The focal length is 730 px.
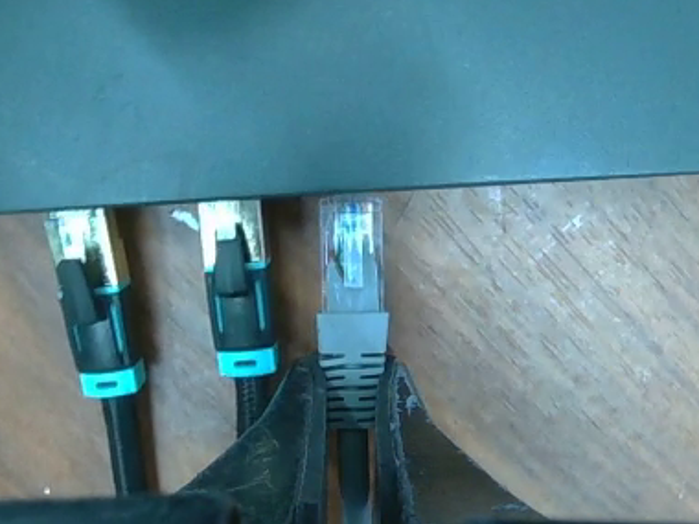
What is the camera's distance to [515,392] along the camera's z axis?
5.97 inches

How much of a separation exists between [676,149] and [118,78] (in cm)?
9.1

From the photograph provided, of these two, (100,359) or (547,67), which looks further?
(100,359)

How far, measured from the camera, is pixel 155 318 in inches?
5.95

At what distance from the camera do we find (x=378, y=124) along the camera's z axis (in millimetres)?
117

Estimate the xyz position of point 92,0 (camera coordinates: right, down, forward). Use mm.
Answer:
(-40, -41, 115)

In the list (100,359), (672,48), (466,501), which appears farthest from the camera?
(100,359)

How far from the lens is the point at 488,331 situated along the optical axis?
15.0 centimetres

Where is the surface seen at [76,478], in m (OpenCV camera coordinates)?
(-0.060, 0.047, 0.156)

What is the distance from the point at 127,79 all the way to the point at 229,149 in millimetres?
19

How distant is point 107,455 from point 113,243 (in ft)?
0.161

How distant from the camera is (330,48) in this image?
116 millimetres

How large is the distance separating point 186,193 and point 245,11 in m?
0.030

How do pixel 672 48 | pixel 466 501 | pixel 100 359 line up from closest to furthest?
pixel 466 501, pixel 672 48, pixel 100 359

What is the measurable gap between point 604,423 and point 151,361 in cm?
9.7

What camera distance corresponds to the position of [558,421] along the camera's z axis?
0.152m

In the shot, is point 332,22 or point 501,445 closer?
point 332,22

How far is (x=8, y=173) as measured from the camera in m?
0.118

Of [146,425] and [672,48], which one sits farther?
[146,425]

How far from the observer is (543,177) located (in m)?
0.119

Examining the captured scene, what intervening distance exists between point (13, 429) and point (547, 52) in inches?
5.16

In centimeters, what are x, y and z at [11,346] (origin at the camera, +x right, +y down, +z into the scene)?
(-7.1, 1.8, 15.3)

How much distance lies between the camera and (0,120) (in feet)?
0.384
